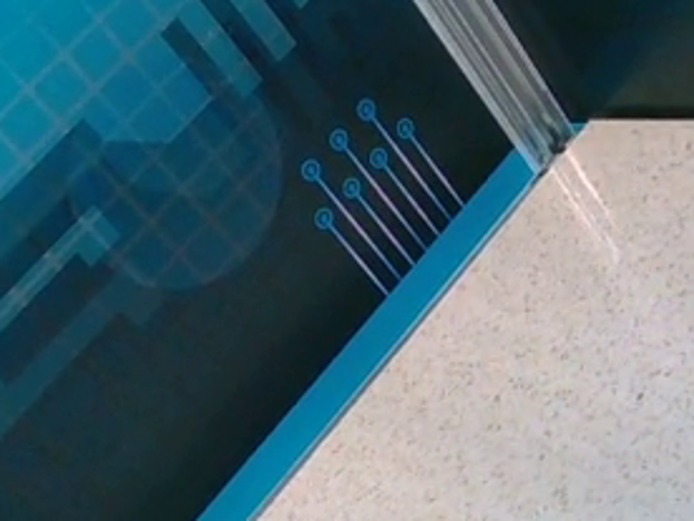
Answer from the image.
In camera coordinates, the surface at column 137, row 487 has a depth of 0.779 m.
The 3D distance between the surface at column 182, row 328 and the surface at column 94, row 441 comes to 0.113 m.
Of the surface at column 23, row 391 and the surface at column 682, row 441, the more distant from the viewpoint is the surface at column 23, row 391.
